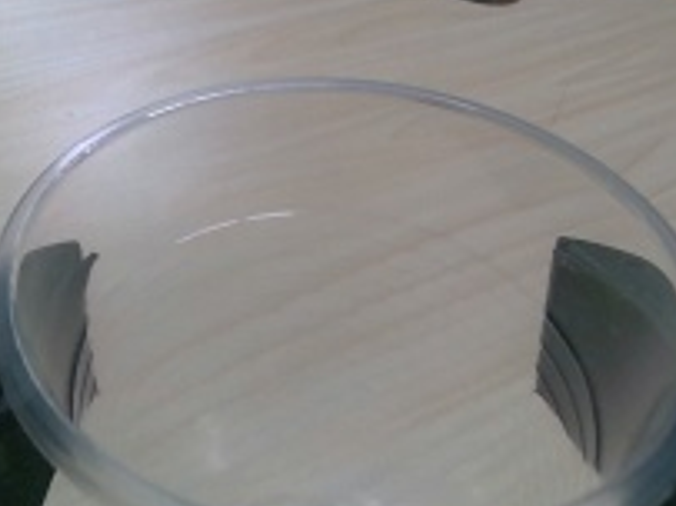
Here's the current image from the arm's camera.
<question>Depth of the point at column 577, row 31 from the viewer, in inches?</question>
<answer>15.0 inches</answer>
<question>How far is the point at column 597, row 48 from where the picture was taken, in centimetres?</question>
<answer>37.1 centimetres</answer>
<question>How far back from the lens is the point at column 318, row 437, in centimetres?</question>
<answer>17.5 centimetres</answer>
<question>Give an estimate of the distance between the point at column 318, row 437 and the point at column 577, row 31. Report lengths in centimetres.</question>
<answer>28.7 centimetres</answer>
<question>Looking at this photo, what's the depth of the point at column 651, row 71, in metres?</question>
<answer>0.363 metres</answer>
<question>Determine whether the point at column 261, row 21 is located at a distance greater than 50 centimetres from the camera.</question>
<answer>no</answer>
